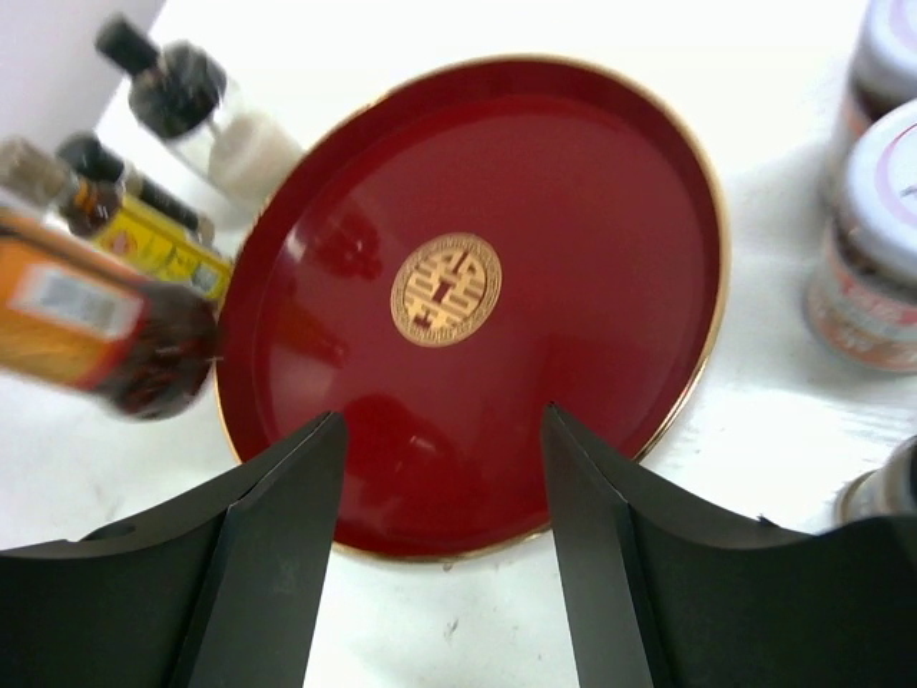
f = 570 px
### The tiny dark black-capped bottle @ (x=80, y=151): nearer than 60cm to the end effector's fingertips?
Yes

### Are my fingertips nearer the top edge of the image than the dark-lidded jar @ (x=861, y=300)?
No.

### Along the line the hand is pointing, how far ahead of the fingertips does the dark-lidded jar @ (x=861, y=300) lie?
Around 5.5cm to go.

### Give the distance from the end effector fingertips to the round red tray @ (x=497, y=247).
I estimate 19.3cm.

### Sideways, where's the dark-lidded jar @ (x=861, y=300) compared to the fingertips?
14.4cm right.

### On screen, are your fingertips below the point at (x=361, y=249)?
Yes.

